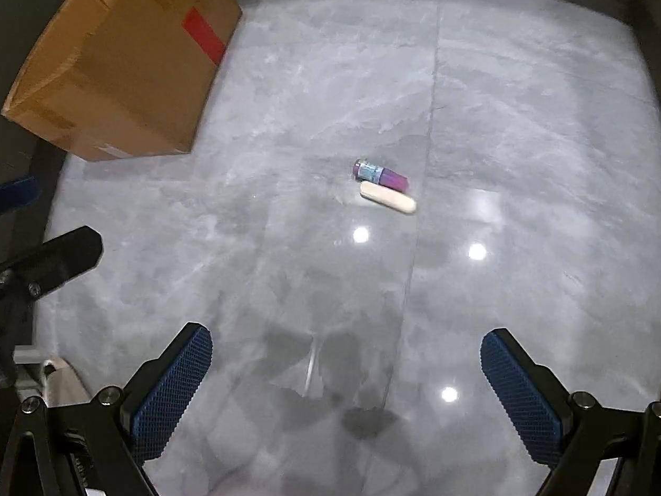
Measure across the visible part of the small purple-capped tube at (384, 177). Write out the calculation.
Physical size: about 6.0 cm
Opposite edges: (353, 167), (408, 185)
Size in the image = sqrt((408 - 353)^2 + (185 - 167)^2) = 58 px
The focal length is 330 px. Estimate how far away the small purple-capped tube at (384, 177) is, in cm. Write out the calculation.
Depth = focal length * physical size / size in the image = 330 * 6.0 / 58 = 34.1 cm
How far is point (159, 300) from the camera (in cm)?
27.9
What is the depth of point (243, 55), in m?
0.37
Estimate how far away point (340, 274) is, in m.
0.30
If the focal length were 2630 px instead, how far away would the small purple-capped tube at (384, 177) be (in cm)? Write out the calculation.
Depth = focal length * physical size / size in the image = 2630 * 6.0 / 58 = 272.1 cm
